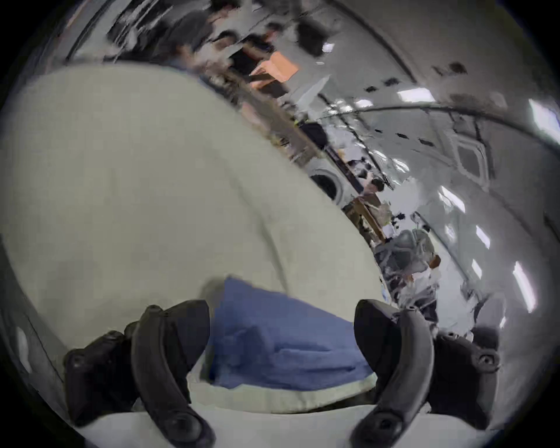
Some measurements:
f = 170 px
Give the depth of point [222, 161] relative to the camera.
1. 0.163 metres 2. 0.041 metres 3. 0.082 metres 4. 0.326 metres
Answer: 4
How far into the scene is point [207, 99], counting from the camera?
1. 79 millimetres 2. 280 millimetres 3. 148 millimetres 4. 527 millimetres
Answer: 4
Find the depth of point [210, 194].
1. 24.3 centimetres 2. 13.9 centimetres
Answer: 1
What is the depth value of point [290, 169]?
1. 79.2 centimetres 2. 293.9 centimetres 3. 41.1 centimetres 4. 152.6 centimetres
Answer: 1
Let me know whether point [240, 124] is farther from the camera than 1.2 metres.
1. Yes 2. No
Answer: 2
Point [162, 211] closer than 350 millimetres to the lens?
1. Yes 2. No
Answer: 1
